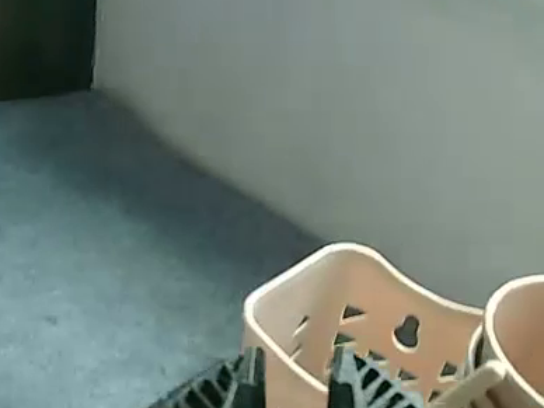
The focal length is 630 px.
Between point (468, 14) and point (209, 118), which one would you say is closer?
point (468, 14)

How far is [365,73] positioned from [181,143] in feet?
0.815

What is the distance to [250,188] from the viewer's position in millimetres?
612

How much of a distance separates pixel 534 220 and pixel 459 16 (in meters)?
0.146

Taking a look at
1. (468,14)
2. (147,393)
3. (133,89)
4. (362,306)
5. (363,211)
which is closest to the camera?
(362,306)

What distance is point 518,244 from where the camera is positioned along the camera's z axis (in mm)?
435

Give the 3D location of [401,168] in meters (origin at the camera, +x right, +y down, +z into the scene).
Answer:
(0.100, -0.027, 0.486)

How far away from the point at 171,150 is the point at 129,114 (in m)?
0.091

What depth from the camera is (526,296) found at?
19.5cm

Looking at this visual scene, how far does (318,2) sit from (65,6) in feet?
1.062

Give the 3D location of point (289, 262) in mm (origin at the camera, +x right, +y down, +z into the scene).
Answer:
(14, 49, 521)

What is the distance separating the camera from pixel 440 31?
43.4cm

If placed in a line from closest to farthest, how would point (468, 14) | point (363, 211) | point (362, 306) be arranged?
point (362, 306) → point (468, 14) → point (363, 211)

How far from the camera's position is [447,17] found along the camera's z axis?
0.427 m

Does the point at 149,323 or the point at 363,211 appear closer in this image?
the point at 149,323

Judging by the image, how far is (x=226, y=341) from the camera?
0.425 m

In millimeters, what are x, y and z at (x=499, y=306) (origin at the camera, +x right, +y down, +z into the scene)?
(68, 31, 185)

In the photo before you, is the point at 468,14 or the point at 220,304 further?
the point at 220,304

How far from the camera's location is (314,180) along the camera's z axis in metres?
0.552

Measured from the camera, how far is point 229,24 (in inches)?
22.55

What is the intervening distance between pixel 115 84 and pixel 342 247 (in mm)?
535

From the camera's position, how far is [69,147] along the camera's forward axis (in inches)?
24.67

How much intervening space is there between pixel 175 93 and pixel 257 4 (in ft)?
0.485
